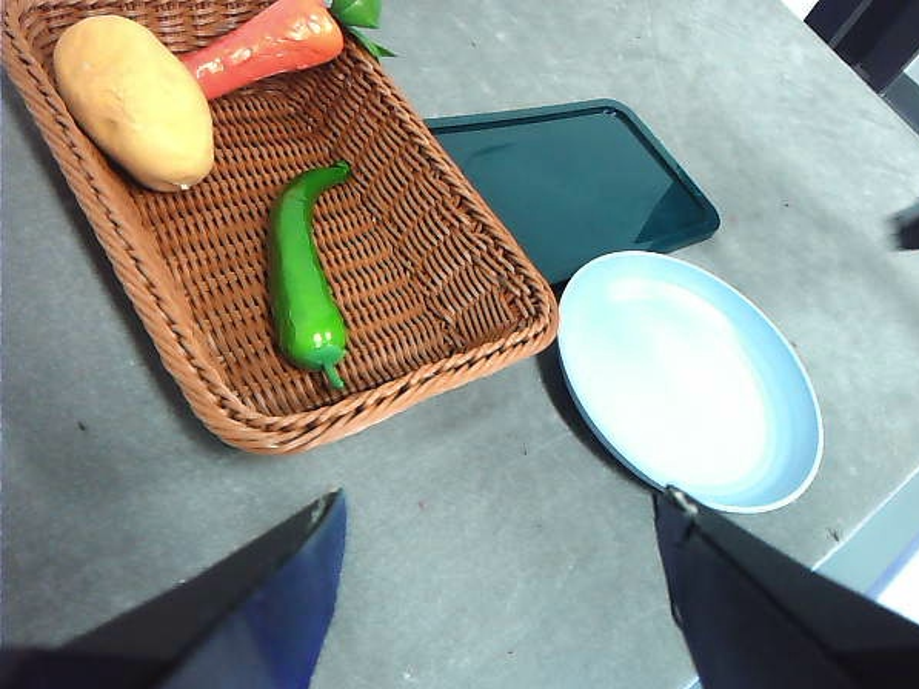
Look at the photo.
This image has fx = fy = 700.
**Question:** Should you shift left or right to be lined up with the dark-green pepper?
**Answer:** Left.

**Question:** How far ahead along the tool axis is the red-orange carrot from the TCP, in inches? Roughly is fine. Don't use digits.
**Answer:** Thirteen inches.

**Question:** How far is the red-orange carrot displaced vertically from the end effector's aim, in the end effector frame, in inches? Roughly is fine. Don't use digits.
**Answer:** Up: four inches.

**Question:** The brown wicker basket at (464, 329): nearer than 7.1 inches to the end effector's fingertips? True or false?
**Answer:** False.

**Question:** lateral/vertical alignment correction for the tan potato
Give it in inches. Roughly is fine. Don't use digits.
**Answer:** Left: seven inches, up: three inches.

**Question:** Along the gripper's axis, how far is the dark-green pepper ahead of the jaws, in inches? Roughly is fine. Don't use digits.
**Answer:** Nine inches.

